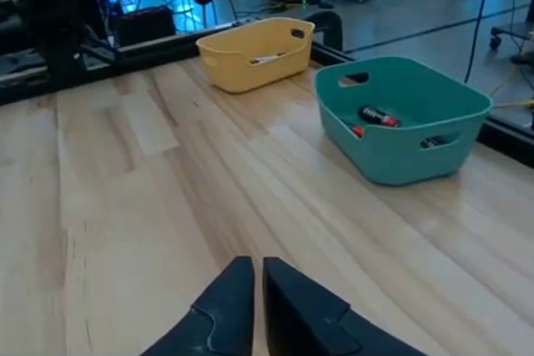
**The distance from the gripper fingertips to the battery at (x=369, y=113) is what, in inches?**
14.2 inches

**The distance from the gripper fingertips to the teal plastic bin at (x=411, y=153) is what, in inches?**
9.8 inches

